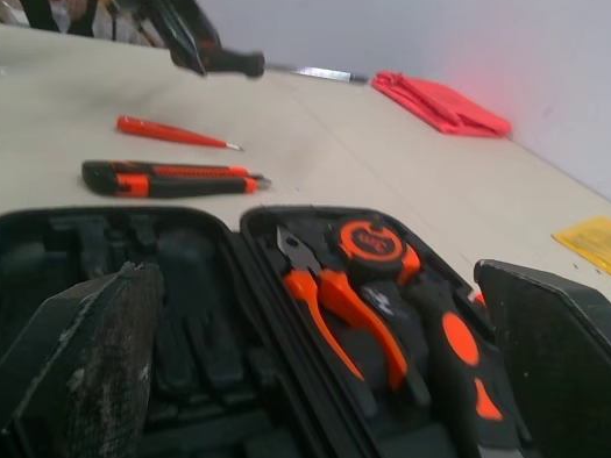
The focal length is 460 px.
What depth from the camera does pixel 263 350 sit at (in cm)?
23.0

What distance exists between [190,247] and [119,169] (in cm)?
11.0

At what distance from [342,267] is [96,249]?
15.6 centimetres

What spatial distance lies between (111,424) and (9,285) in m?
0.210

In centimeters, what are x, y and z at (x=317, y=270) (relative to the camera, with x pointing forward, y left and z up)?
(29.9, -0.7, -2.7)

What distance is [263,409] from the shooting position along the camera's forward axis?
0.208 m

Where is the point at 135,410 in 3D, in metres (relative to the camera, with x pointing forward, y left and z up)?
(0.077, 0.029, -0.031)

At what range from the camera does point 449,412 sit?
0.228 meters

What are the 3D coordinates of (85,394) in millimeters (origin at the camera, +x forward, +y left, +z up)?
(59, 29, -22)

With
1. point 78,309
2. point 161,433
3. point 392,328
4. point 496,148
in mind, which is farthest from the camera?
point 496,148

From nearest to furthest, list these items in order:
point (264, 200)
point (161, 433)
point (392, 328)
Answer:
1. point (161, 433)
2. point (392, 328)
3. point (264, 200)

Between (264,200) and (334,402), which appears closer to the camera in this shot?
(334,402)

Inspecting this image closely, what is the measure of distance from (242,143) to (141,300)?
424 mm

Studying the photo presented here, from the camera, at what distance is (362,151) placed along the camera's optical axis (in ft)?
1.894

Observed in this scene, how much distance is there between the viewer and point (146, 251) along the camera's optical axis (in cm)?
27.4

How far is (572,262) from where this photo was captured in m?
0.475

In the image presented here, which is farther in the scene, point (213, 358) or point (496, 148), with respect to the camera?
point (496, 148)

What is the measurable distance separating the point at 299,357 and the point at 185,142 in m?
0.297

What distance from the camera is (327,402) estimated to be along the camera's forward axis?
0.210 meters

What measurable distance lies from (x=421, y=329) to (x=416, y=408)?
56 mm

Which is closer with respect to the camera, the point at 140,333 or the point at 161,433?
the point at 140,333

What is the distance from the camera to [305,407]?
0.678 feet

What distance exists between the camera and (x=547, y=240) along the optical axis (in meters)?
0.502
